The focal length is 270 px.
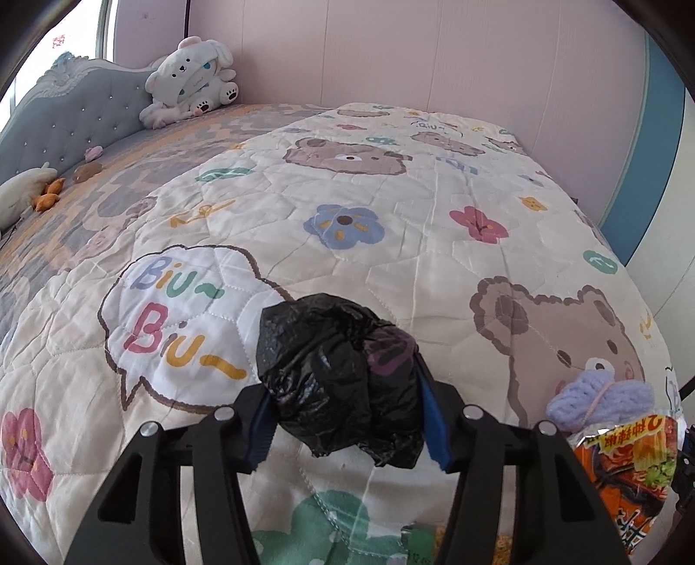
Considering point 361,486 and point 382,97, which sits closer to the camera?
point 361,486

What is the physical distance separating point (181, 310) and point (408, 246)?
0.667 ft

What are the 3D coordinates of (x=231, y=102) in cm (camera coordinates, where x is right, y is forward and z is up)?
(-75.8, 127.9, 125.9)

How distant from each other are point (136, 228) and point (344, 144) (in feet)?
1.401

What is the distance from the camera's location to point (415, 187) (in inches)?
13.85

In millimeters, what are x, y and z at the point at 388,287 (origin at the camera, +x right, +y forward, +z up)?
(31, 203, 6)

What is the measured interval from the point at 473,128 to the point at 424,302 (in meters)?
1.202

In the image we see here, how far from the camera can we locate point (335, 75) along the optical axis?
3.637 feet

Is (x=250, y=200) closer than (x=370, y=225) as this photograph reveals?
No

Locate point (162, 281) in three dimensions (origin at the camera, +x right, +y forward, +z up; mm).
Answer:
(-157, 187, 12)

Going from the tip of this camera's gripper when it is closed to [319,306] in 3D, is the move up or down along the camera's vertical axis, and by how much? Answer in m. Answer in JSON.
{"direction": "up", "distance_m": 0.031}

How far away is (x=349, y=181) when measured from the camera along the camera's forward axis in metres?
0.345

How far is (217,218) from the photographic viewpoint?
26.4cm

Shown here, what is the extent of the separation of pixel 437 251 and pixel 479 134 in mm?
1045

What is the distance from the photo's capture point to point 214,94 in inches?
46.46

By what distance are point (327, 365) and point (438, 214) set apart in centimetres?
27.1

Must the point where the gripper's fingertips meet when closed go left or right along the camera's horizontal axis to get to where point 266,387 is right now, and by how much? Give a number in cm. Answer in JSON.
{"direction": "left", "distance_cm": 2.9}

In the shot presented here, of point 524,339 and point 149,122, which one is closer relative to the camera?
point 524,339

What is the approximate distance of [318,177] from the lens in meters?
0.350

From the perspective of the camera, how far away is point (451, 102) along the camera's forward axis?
40.42 inches

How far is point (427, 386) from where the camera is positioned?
0.304ft

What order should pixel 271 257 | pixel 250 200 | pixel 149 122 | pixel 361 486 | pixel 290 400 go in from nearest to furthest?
pixel 290 400 < pixel 361 486 < pixel 271 257 < pixel 250 200 < pixel 149 122

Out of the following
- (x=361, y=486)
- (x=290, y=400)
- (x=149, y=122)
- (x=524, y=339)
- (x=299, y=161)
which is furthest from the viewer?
(x=149, y=122)

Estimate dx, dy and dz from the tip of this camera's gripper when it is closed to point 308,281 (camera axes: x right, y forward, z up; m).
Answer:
(-0.029, 0.068, 0.045)

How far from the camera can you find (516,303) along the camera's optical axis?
0.653ft

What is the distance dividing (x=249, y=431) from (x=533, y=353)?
192 mm

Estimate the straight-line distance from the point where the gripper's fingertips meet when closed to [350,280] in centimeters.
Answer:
8.8
